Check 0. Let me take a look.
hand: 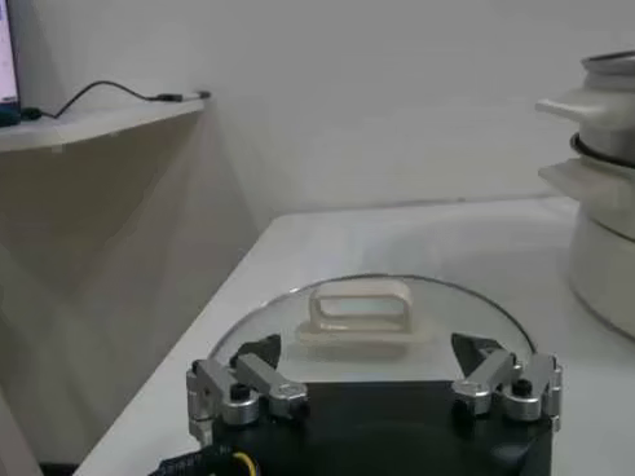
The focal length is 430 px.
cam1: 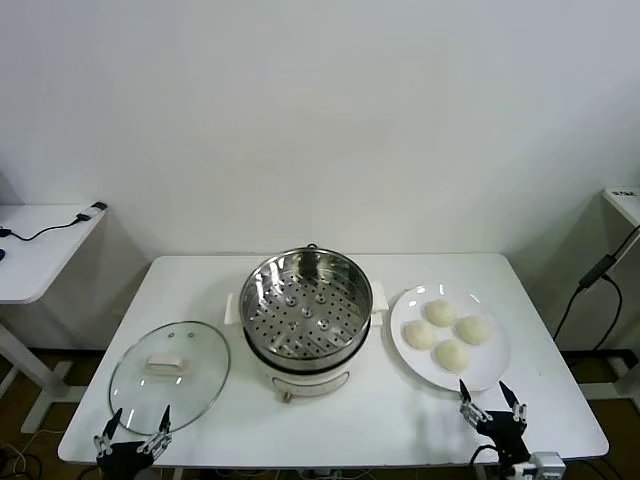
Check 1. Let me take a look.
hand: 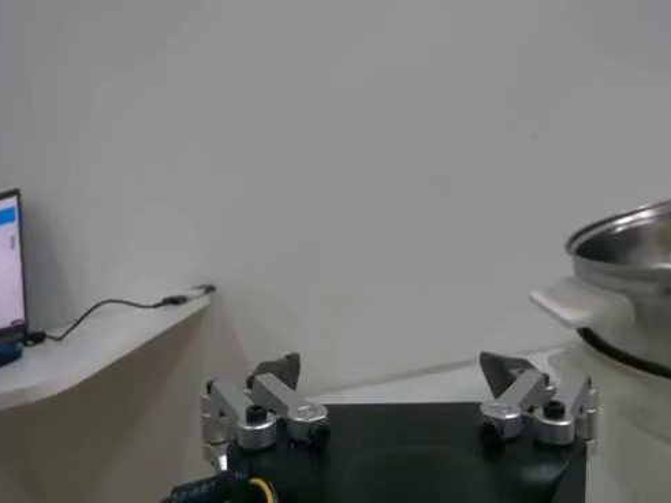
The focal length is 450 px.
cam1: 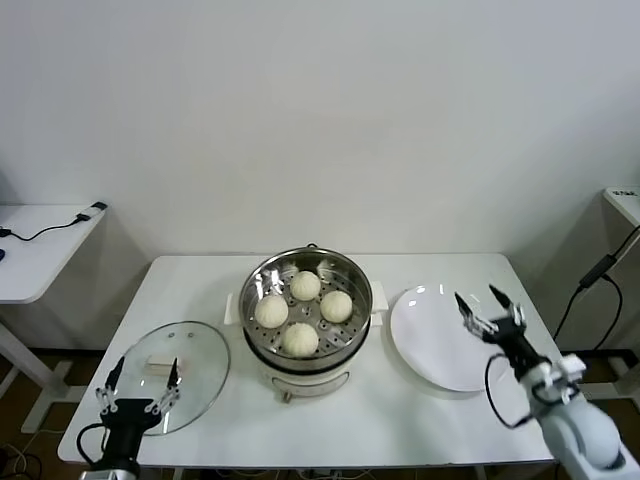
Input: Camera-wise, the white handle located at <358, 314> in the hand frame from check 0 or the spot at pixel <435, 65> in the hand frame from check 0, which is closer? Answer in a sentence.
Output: The white handle located at <358, 314> in the hand frame from check 0 is closer to the camera.
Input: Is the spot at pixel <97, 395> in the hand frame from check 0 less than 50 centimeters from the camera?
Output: No.
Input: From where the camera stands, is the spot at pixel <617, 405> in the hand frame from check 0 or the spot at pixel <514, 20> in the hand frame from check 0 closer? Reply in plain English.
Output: The spot at pixel <617, 405> in the hand frame from check 0, by the look of it.
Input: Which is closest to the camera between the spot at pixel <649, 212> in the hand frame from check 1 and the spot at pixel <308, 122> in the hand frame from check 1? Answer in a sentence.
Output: The spot at pixel <649, 212> in the hand frame from check 1 is closer.
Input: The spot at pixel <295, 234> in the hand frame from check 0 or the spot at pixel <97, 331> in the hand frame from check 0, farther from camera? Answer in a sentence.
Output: The spot at pixel <97, 331> in the hand frame from check 0 is more distant.
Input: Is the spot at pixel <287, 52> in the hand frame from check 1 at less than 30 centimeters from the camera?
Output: No.
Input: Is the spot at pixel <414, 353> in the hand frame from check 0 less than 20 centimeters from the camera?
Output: No.
